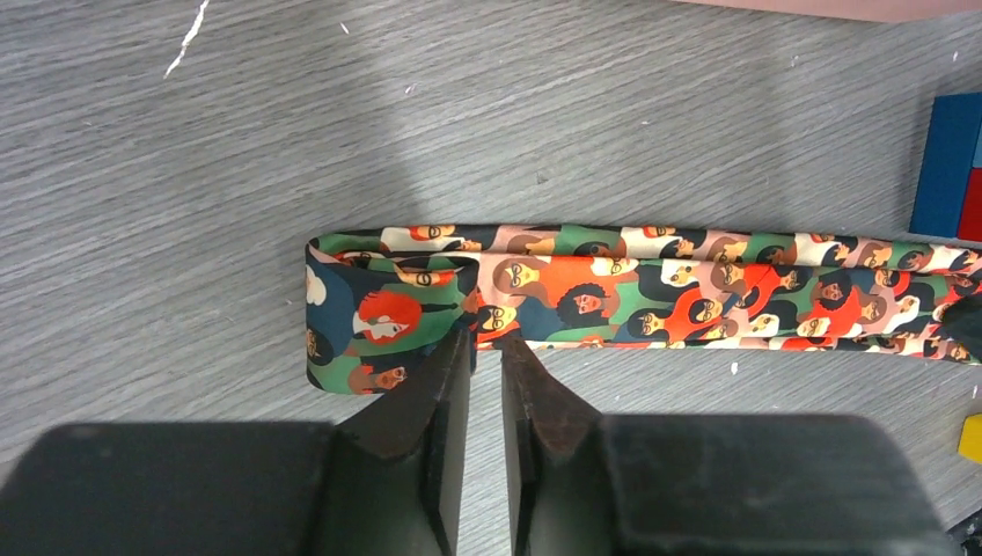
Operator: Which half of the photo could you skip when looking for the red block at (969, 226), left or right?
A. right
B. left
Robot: B. left
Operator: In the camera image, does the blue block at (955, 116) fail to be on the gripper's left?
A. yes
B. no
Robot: A. yes
